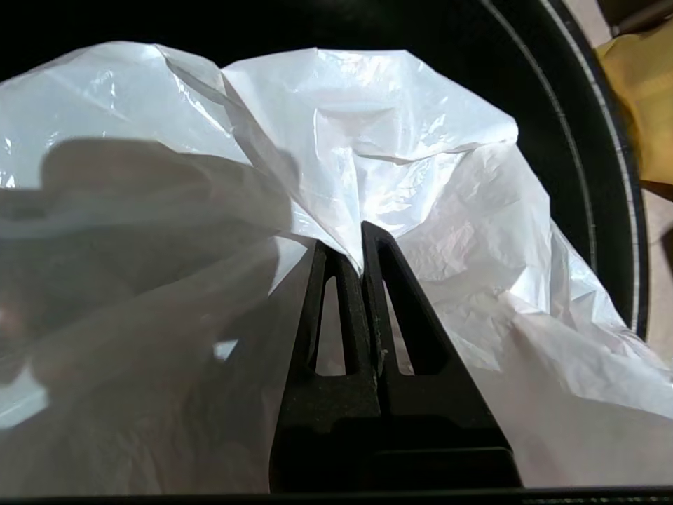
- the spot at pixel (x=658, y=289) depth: 559 millimetres.
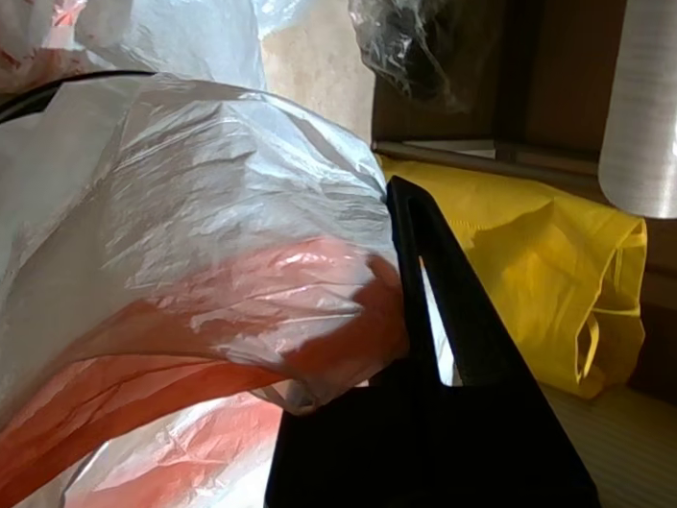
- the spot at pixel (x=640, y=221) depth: 623 millimetres.
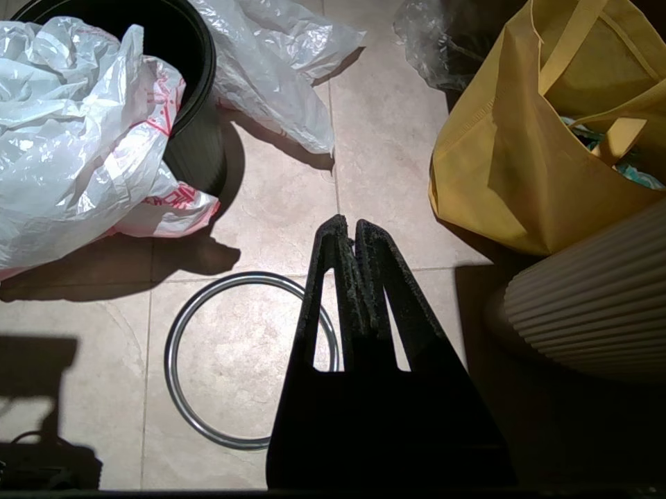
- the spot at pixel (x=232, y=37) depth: 641 millimetres.
